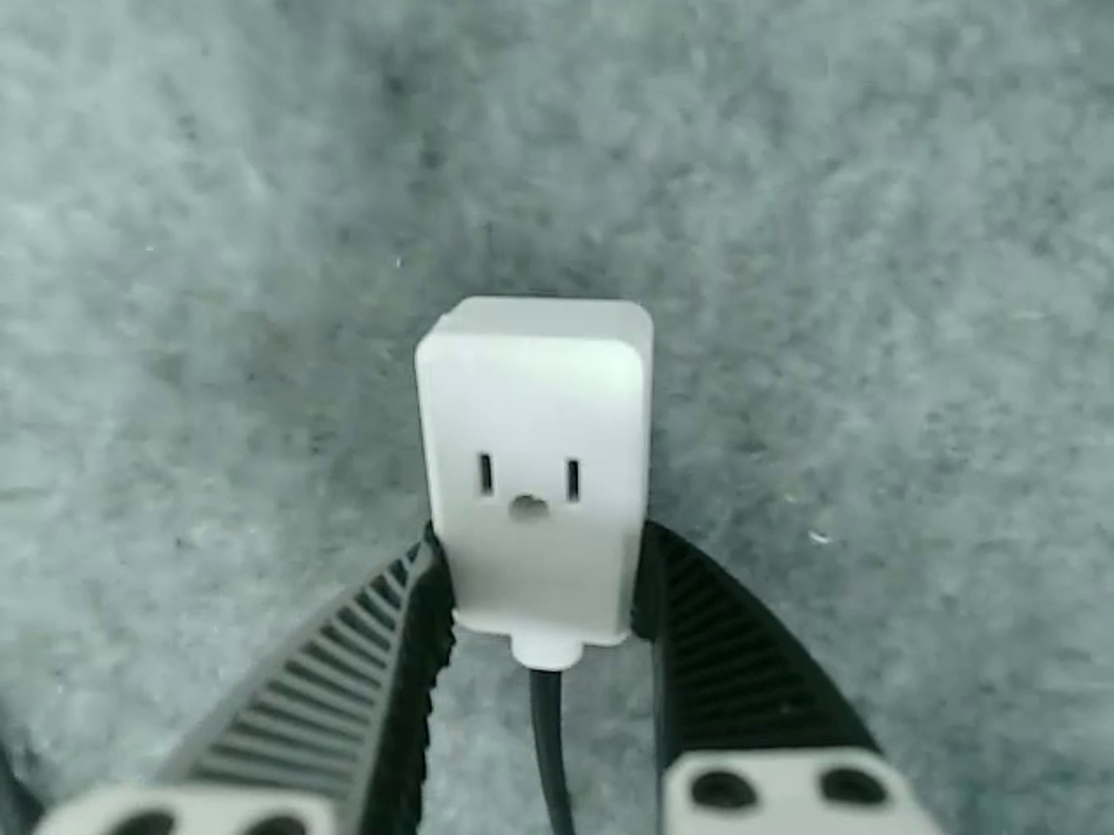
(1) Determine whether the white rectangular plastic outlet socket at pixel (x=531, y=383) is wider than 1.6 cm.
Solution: yep
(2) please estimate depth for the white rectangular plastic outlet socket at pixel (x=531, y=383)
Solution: 9.7 cm, roughly.
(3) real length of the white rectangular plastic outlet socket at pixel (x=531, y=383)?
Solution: Probably 5.3 cm.
